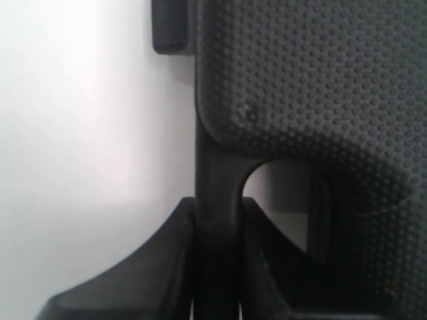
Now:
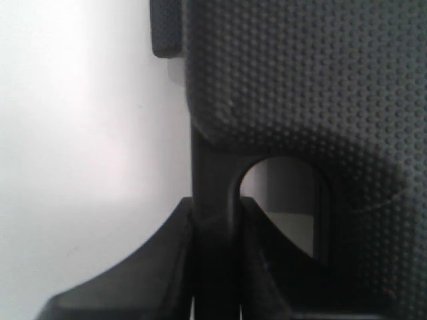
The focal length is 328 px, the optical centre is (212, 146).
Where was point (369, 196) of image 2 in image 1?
moved
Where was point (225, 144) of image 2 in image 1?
moved
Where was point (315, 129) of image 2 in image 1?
moved
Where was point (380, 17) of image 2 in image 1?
moved
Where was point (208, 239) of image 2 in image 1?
moved
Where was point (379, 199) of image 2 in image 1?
moved
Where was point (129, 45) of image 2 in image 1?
out of view
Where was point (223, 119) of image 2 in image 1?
moved
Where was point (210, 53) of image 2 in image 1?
moved
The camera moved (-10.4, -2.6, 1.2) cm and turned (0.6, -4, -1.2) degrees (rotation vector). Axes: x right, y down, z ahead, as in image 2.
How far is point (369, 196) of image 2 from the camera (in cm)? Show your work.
Match in image 1: it moved, so can't triangulate
Estimated depth ≈ 7.6 cm
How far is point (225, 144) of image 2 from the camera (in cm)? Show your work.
Match in image 1: it moved, so can't triangulate
Estimated depth ≈ 7.7 cm
